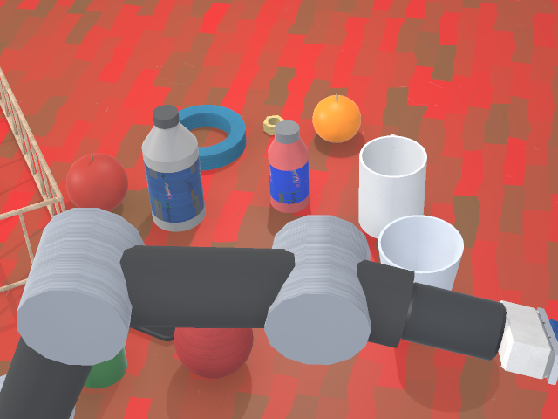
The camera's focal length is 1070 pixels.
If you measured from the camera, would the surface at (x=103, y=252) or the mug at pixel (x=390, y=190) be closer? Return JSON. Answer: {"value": "surface at (x=103, y=252)"}
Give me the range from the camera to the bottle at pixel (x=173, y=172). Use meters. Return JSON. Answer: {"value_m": 1.26}
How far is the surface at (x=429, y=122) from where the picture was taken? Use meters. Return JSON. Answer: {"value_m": 1.46}
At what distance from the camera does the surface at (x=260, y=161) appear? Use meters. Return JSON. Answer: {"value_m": 1.41}
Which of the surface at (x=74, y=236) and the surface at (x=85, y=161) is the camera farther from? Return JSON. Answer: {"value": "surface at (x=85, y=161)"}
